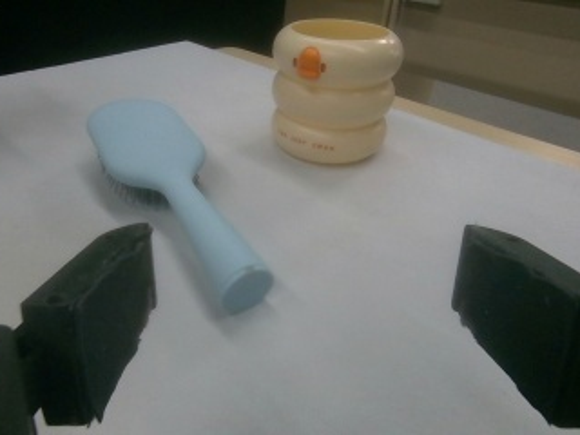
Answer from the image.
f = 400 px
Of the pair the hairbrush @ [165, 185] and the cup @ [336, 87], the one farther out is the cup.
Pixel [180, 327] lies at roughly twenty centimetres from the camera.
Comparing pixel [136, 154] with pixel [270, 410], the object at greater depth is pixel [136, 154].
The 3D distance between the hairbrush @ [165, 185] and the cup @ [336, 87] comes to fifteen centimetres.
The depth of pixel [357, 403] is eighteen centimetres.
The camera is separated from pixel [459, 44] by one hundred fifty-nine centimetres.
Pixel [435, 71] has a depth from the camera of one hundred seventy centimetres.
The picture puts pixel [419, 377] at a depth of nineteen centimetres.
